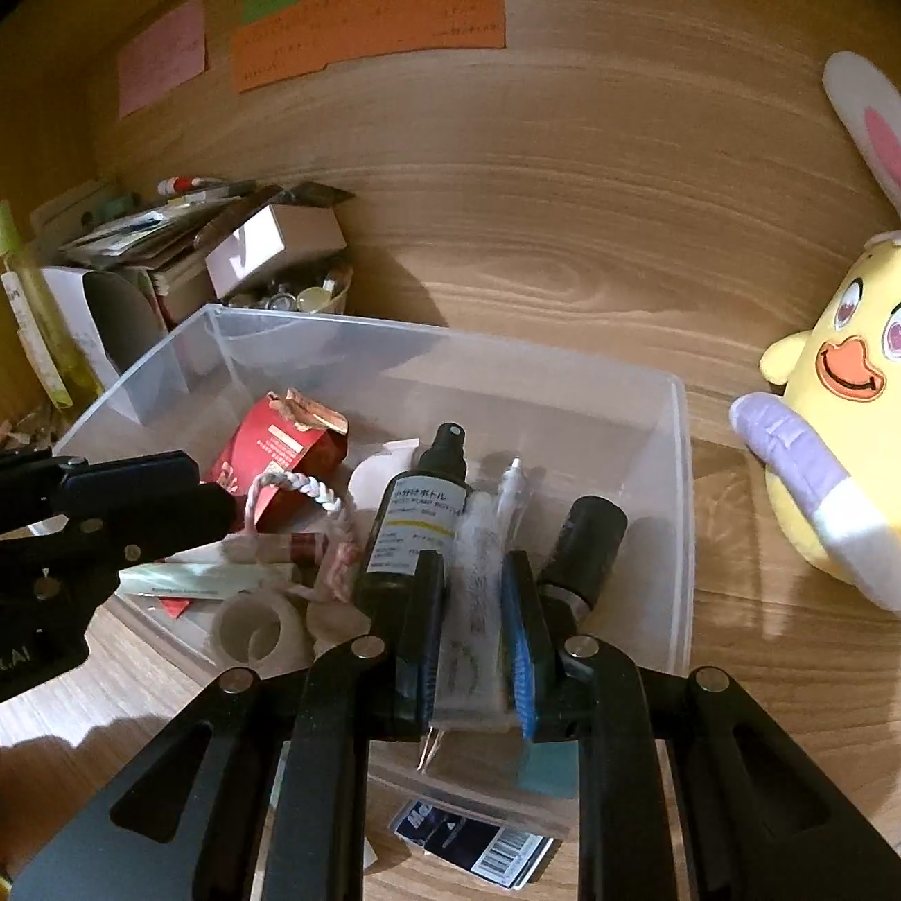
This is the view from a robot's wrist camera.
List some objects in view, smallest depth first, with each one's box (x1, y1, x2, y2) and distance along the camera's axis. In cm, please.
black cylindrical bottle: [353, 423, 469, 617], 15.1 cm
black cylindrical bottle: [536, 496, 627, 624], 15.7 cm
braided cord: [244, 471, 355, 543], 18.4 cm
clear plastic bin: [56, 306, 694, 837], 19.1 cm
red box: [206, 394, 347, 532], 20.1 cm
white cardboard box: [206, 204, 347, 299], 21.3 cm

